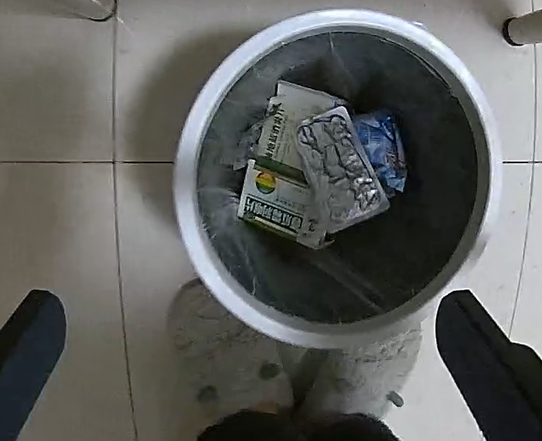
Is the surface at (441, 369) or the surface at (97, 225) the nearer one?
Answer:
the surface at (97, 225)
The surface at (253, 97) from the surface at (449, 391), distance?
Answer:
55.3 centimetres
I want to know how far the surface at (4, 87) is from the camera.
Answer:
51.5 centimetres
